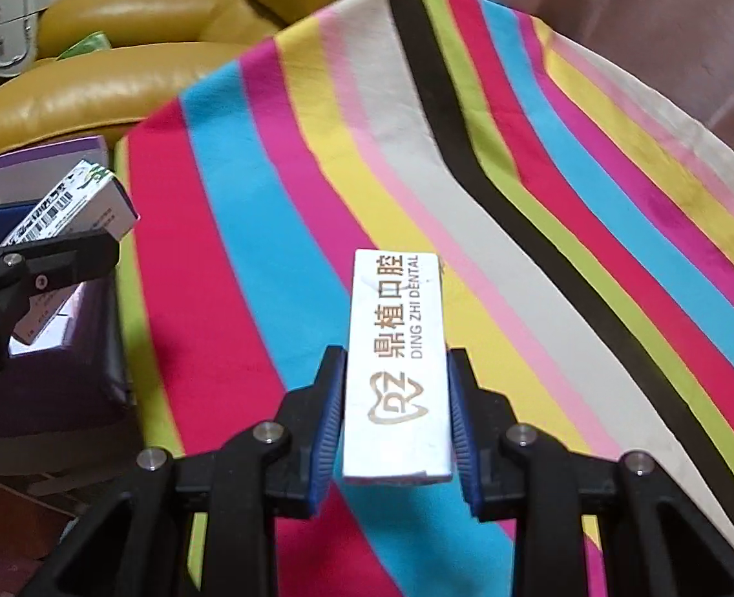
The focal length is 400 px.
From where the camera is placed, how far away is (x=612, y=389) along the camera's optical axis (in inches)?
8.88

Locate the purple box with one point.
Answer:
(37, 162)

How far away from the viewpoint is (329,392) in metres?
0.099

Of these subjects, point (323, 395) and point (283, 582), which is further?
point (283, 582)

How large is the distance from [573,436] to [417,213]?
0.191 metres

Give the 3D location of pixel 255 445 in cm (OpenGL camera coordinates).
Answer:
(-2.4, -3.1, -7.8)

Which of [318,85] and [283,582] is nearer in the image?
[283,582]

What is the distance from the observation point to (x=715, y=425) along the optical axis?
0.710ft

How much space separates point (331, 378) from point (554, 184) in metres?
0.358

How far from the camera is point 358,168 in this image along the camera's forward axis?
311 mm

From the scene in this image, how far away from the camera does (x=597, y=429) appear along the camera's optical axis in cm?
20.5

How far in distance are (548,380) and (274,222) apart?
0.202m

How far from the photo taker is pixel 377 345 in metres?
0.117

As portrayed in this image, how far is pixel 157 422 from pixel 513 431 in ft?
0.521

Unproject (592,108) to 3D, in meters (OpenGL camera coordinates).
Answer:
(0.271, 0.224, -0.384)

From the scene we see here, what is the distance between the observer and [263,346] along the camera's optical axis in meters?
0.200

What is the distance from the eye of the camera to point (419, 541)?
15.5 cm
